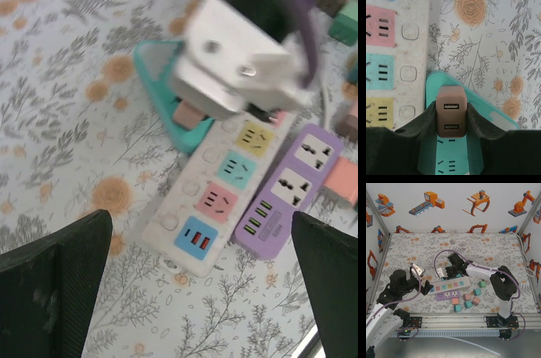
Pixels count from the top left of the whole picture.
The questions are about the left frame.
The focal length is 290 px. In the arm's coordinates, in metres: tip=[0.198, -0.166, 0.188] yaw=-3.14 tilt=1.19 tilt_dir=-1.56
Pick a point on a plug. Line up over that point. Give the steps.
Plug: at (188, 115)
Going straight down, the gripper lands at: (203, 245)
Offset right in the picture ≈ -0.015 m
Offset up in the picture ≈ 0.123 m
Picture right, in the arm's axes = (cos(yaw), sin(yaw)) = (cos(-3.14), sin(-3.14)) = (-1.000, -0.002)
Picture up, in the arm's axes = (-sin(yaw), cos(yaw)) = (0.002, -1.000)
Move = offset right × picture right + offset up × picture up = -0.015 × (-1.000, -0.002) + 0.123 × (0.002, -1.000) = (0.015, -0.123) m
Goal = tip + move = (0.198, -0.166) + (0.015, -0.123) = (0.213, -0.289) m
Length of the move = √(0.015² + (-0.123)²) = 0.124 m
Lined up to begin with (within 0.02 m)? 0.124 ≥ 0.02, so no
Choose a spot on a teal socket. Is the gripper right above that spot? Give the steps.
Teal socket: at (154, 68)
Going straight down, the gripper lands at: (203, 245)
Offset right in the picture ≈ -0.056 m
Offset up in the picture ≈ 0.196 m
Picture right, in the arm's axes = (cos(yaw), sin(yaw)) = (cos(-3.14), sin(-3.14)) = (-1.000, -0.002)
Picture up, in the arm's axes = (-sin(yaw), cos(yaw)) = (0.002, -1.000)
Move = offset right × picture right + offset up × picture up = -0.056 × (-1.000, -0.002) + 0.196 × (0.002, -1.000) = (0.056, -0.196) m
Goal = tip + move = (0.198, -0.166) + (0.056, -0.196) = (0.254, -0.362) m
Length of the move = √(0.056² + (-0.196)²) = 0.204 m
Lined up (within 0.02 m)? 0.204 ≥ 0.02, so no
